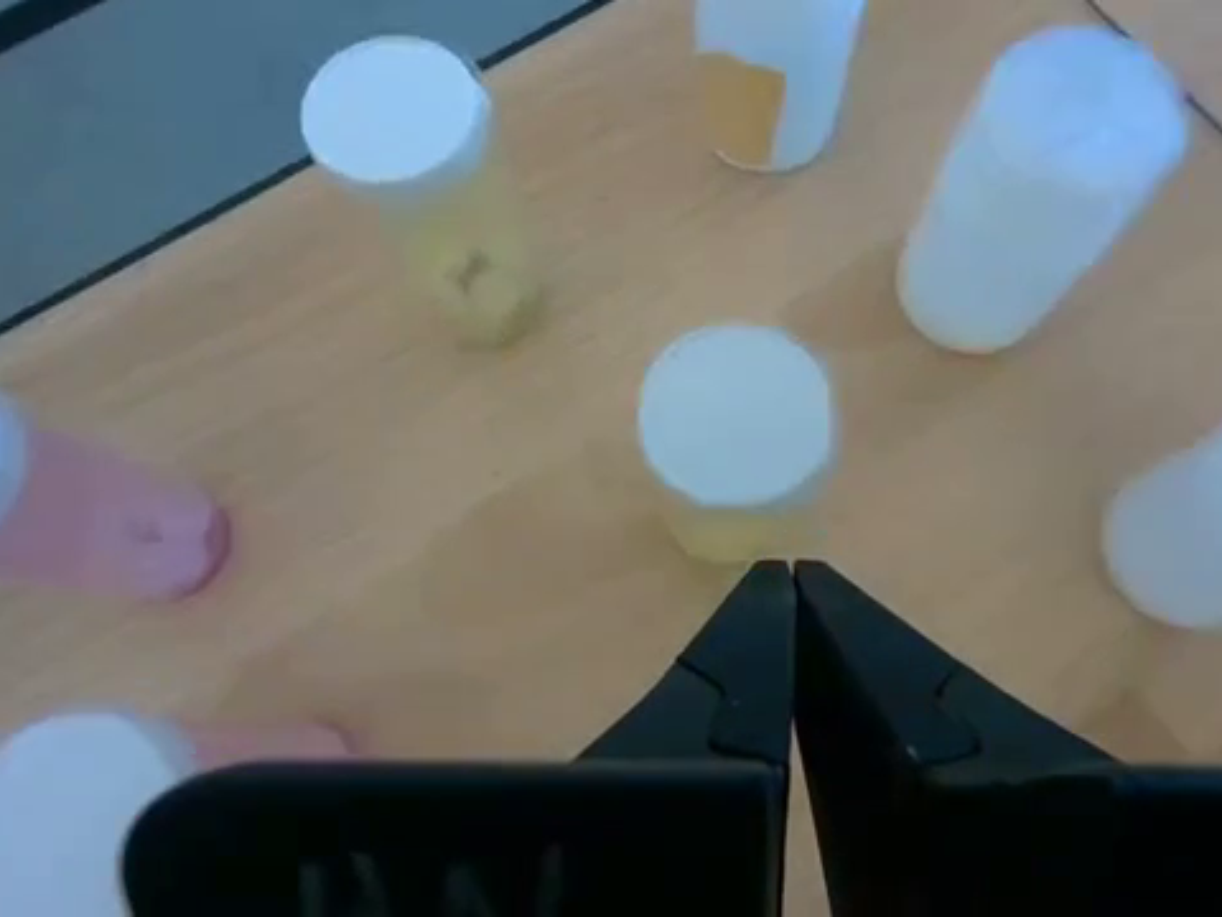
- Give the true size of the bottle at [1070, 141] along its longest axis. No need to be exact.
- 6 cm
